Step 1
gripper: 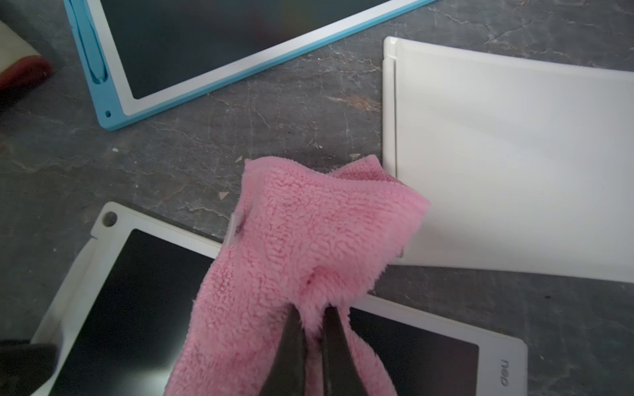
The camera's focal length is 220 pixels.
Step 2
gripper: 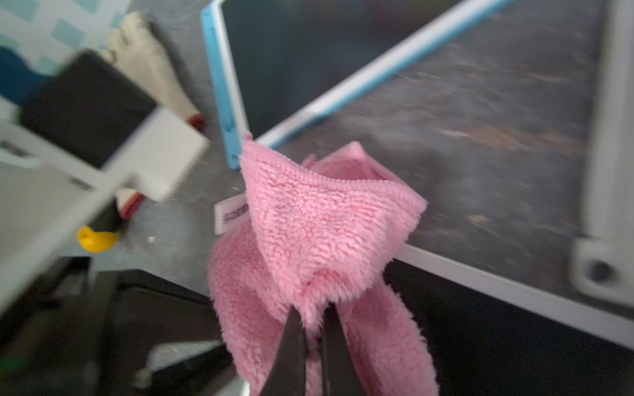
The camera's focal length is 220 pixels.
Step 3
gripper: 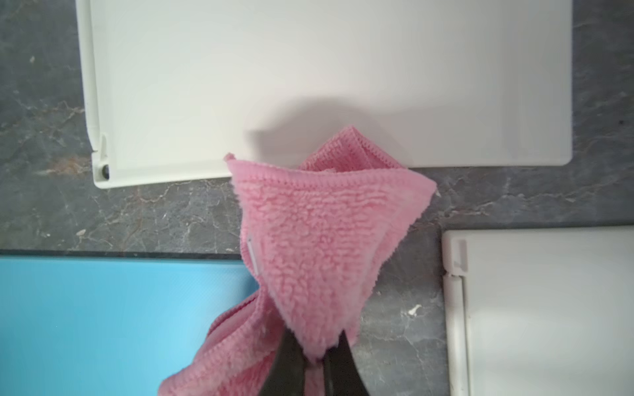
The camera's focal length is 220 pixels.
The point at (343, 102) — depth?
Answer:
0.114 metres
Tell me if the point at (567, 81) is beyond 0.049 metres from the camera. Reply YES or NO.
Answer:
YES
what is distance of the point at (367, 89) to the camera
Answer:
0.113 metres
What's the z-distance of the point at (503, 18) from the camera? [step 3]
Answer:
0.105 metres
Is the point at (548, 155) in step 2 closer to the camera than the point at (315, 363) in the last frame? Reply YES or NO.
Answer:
NO
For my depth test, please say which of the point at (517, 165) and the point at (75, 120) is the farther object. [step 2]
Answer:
the point at (517, 165)
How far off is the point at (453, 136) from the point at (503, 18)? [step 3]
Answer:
0.055 metres
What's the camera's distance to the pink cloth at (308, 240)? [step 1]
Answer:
0.091 metres
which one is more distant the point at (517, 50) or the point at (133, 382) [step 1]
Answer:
the point at (517, 50)
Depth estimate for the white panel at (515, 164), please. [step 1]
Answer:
0.154 metres
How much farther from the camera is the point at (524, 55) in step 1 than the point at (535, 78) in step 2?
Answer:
0.073 metres
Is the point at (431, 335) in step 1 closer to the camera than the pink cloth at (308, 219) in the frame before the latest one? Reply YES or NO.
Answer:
NO
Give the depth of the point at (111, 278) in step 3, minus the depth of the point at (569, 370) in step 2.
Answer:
0.054 metres
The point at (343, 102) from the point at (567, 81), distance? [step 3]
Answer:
0.104 metres
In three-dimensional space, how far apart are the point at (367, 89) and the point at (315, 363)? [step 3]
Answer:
0.112 metres
